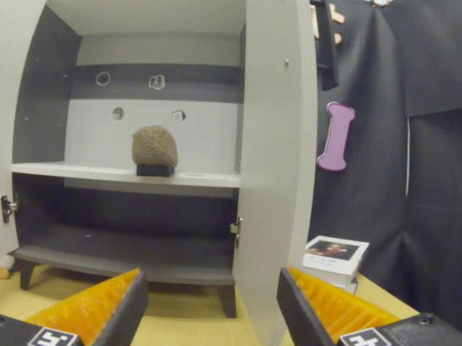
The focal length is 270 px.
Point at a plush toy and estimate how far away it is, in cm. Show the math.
Pixel: (154, 153)
Opposite edges: (132, 150), (176, 150)
Span in the image = 176 - 132 = 44 px
Physical span ≈ 7.0 cm
Depth = focal length × physical span / span in the image = 270 × 7.0 / 44 = 43.0 cm
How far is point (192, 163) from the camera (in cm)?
72.8
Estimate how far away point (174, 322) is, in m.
0.454
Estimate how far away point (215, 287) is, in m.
0.612
